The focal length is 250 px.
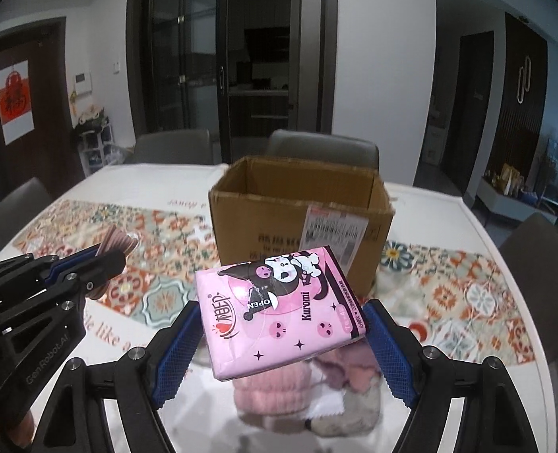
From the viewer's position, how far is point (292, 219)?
11.47 inches

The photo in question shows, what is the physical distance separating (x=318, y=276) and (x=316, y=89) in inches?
60.94

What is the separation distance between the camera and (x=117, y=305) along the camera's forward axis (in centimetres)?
32.1

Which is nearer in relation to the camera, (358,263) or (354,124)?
(358,263)

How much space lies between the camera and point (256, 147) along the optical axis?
10.134 ft

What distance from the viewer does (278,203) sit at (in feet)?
0.929

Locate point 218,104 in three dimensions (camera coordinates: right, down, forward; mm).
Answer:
(-416, -845, 1510)

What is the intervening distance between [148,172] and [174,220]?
0.387 meters

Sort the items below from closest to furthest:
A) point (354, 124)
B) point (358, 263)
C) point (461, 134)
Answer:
point (358, 263)
point (354, 124)
point (461, 134)

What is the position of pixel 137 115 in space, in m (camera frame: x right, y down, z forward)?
(-1.148, -0.909, 1.599)

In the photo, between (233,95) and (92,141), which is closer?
(92,141)

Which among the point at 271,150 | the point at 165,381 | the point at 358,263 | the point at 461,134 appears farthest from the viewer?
the point at 461,134

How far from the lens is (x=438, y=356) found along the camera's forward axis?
0.213ft

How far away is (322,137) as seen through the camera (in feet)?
2.387

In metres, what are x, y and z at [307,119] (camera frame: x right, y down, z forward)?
(0.185, -0.719, 1.529)

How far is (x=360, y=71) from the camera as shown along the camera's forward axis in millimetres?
1127

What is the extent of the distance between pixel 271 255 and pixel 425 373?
27.7 centimetres

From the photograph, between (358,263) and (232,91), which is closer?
(358,263)

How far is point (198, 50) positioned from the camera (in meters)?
1.316

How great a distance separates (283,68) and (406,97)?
2.478m

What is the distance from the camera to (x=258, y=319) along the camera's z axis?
9.6cm

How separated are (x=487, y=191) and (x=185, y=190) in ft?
8.254

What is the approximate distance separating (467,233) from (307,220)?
1.584 ft
